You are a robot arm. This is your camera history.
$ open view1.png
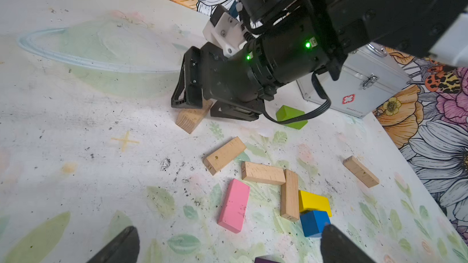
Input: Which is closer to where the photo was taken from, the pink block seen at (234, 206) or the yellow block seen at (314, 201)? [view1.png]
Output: the pink block
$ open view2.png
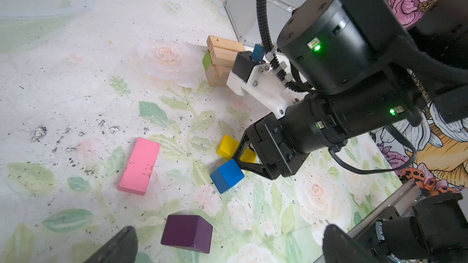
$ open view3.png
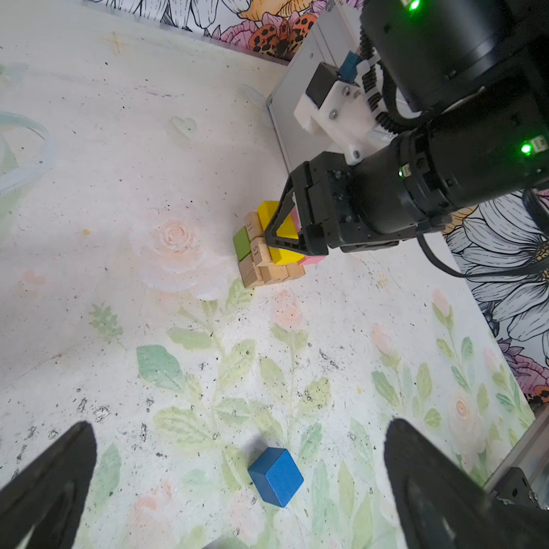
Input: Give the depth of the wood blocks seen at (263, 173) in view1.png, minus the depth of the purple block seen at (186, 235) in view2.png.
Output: 10.3 cm
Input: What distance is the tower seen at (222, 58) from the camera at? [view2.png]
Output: about 32.9 cm
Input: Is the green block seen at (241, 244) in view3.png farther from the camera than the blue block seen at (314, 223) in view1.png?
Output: yes
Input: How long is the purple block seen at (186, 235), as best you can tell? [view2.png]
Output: about 5.5 cm
